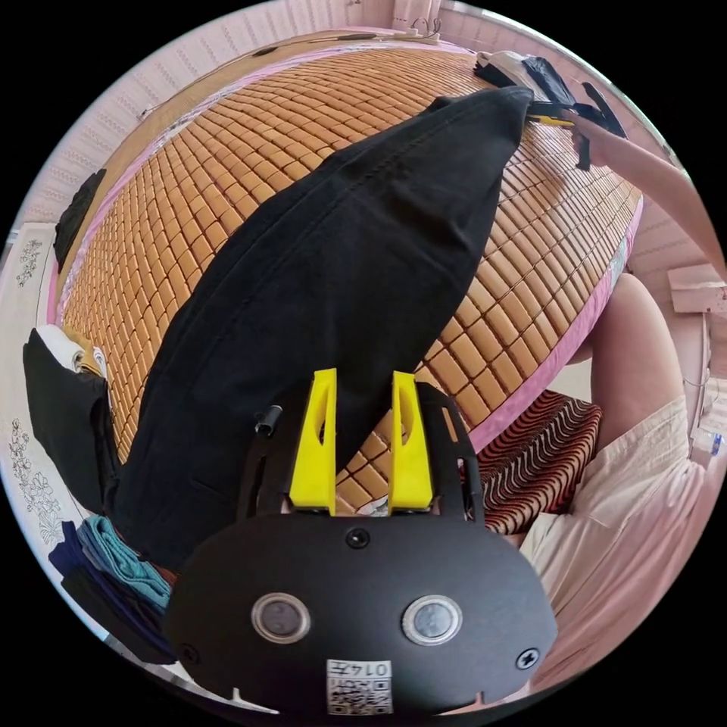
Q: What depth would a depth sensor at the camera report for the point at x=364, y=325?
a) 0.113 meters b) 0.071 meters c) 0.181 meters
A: c
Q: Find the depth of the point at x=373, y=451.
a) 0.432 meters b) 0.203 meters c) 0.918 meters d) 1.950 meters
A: b
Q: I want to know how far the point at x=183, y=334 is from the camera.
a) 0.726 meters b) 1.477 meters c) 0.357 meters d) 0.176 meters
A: d
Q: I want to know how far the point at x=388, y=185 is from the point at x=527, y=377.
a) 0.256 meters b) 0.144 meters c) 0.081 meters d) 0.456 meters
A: a
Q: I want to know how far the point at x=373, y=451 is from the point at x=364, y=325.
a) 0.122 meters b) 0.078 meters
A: a
